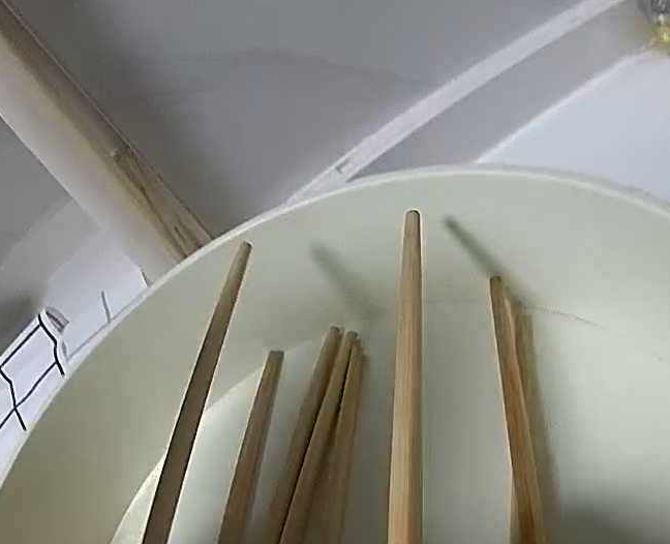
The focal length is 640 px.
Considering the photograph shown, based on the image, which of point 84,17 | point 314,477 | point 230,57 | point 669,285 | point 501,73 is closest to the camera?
point 669,285

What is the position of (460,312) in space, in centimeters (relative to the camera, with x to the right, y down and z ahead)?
(4.5, 1.4, 22.8)

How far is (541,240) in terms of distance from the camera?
194 millimetres

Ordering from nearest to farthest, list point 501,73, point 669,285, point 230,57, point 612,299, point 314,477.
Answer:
point 669,285, point 612,299, point 314,477, point 230,57, point 501,73

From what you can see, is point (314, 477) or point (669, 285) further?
point (314, 477)

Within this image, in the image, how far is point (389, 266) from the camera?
232 millimetres

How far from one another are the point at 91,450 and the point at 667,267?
22.0 centimetres

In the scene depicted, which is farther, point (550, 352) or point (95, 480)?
point (95, 480)

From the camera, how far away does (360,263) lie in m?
0.23

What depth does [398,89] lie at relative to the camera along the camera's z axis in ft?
1.03

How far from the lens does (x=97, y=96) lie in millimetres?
247

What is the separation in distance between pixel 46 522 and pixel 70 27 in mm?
199

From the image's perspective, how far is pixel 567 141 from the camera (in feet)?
1.04

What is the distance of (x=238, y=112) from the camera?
0.927 ft

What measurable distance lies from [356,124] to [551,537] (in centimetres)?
21.8

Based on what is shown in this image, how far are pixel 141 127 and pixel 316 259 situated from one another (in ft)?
0.33

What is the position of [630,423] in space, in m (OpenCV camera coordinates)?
(0.088, 0.042, 0.172)

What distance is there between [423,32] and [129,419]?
22.6cm

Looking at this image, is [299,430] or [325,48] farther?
[325,48]

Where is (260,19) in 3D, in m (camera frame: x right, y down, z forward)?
(-0.034, -0.114, 0.267)

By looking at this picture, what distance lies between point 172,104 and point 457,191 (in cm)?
13.5

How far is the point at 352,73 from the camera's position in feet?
0.98

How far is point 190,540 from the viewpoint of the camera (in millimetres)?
223
